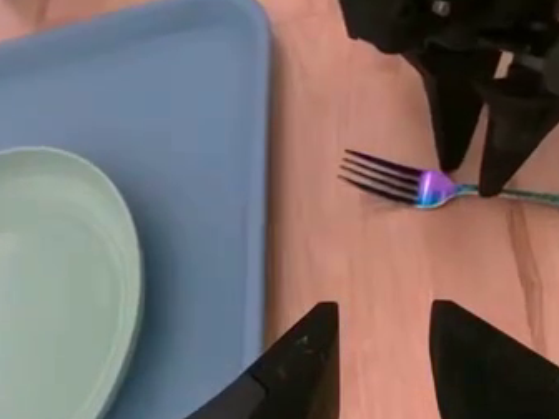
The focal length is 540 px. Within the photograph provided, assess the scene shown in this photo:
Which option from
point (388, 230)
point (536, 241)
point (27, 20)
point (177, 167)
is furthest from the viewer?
point (27, 20)

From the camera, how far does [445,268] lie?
0.961 feet

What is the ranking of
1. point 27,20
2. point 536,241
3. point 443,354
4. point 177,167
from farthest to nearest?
point 27,20 → point 177,167 → point 536,241 → point 443,354

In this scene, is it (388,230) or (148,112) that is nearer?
(388,230)

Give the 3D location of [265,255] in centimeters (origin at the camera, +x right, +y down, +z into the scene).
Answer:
(-0.7, 2.7, 32.0)

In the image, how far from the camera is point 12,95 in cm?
49.8

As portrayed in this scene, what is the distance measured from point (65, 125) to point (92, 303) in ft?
0.534

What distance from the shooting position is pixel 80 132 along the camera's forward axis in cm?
44.8

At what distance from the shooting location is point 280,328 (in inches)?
12.43

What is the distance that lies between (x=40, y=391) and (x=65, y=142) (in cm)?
19.4

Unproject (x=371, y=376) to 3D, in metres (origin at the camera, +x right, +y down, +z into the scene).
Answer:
(0.050, 0.091, 0.284)

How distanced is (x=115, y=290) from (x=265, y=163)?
131 millimetres

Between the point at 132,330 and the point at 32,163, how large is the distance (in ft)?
0.536

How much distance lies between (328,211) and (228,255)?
0.070 meters

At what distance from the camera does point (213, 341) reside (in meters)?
0.328

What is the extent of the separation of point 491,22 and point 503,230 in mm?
117

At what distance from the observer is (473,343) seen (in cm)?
7.9

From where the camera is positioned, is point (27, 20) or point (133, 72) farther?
point (27, 20)

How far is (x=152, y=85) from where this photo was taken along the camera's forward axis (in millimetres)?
440

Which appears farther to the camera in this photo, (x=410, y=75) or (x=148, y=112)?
(x=148, y=112)

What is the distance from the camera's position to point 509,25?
222 millimetres

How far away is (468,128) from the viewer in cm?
30.1

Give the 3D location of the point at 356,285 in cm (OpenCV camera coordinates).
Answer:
(4.5, 4.4, 30.9)
